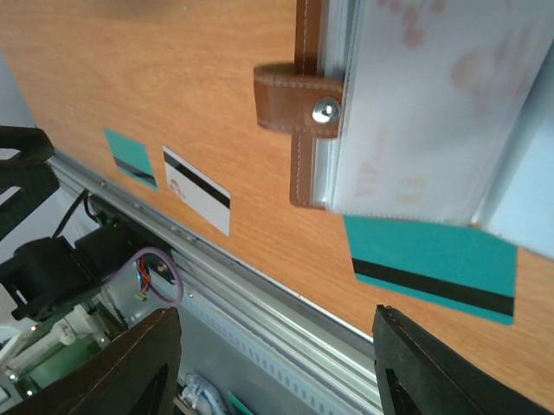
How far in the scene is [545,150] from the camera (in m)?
0.110

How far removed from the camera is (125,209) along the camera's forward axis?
1.489 feet

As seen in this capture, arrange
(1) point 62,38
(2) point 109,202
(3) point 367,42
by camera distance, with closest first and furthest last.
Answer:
(3) point 367,42
(1) point 62,38
(2) point 109,202

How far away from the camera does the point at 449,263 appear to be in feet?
0.546

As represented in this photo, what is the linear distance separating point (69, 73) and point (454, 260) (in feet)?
1.316

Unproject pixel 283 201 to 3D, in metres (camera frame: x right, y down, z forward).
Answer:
(0.006, -0.003, 0.228)

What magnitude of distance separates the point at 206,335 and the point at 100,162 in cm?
27.7

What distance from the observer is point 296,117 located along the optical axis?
0.123m

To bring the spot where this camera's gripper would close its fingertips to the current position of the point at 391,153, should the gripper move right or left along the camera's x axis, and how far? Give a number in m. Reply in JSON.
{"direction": "right", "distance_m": 0.042}

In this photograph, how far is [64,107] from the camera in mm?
424

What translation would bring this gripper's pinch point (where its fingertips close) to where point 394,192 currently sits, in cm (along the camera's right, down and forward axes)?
(4.6, -3.9, 3.8)

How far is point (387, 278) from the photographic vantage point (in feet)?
0.654

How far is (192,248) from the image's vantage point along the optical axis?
38.7 cm

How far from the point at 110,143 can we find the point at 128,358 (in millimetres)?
363

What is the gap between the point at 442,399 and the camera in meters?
0.061

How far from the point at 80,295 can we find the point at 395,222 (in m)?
0.383

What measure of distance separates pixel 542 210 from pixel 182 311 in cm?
47.6

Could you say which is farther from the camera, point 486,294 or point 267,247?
point 267,247

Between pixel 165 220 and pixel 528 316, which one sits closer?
pixel 528 316

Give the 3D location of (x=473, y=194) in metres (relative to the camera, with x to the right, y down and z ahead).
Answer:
(0.076, -0.004, 0.130)

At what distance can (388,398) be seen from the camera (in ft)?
0.286

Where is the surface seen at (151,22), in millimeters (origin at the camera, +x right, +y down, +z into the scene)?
(-82, -123, 227)

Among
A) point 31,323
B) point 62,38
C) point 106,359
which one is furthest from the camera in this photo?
point 31,323

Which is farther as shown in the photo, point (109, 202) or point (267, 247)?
point (109, 202)

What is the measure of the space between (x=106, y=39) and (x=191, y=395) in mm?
576

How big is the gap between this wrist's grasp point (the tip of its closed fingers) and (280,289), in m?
0.225

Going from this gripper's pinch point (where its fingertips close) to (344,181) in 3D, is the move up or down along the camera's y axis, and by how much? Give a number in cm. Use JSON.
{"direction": "up", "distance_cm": 4.3}
